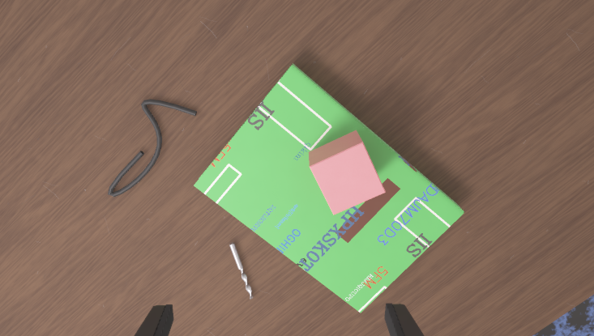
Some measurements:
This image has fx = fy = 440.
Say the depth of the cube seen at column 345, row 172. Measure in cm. 32 cm
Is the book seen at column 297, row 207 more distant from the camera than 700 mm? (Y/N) N
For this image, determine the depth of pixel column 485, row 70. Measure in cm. 36 cm
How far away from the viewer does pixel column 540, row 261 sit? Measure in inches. 16 in
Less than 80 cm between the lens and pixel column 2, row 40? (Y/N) Y
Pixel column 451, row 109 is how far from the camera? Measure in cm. 37 cm
